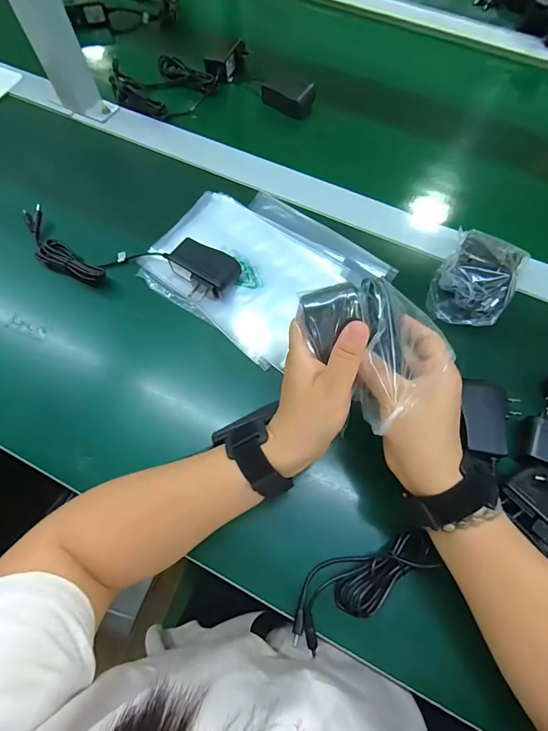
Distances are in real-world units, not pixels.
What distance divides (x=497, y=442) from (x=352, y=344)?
0.18m

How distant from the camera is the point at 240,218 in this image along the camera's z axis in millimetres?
442

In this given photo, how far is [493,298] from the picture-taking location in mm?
352

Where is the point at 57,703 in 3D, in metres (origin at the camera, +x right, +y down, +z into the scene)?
(-0.107, 0.167, 0.177)

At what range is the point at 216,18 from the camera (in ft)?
2.45

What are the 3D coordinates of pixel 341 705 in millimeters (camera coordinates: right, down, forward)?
(43, 217, 229)

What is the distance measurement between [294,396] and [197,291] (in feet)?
0.63

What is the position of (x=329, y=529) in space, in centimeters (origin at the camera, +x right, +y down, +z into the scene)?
(5.7, 17.0, 37.2)

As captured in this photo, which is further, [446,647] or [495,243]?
[495,243]

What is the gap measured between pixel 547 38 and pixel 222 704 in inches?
37.20

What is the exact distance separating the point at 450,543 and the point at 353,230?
355 millimetres

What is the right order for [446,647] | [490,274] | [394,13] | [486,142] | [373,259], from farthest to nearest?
[486,142], [394,13], [373,259], [490,274], [446,647]

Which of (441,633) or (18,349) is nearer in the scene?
(441,633)

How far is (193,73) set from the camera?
0.54 meters

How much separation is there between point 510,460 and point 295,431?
0.23 meters

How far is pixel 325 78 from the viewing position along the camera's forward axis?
2.434 ft

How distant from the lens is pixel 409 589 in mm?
319

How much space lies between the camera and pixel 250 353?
41.0cm

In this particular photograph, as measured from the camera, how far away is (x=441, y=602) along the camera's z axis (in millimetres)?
305

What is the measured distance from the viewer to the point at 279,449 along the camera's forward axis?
0.26 m

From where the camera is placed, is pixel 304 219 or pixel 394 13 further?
pixel 394 13

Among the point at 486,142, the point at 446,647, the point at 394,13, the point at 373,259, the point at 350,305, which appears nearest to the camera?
the point at 350,305

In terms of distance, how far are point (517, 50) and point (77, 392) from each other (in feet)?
3.75
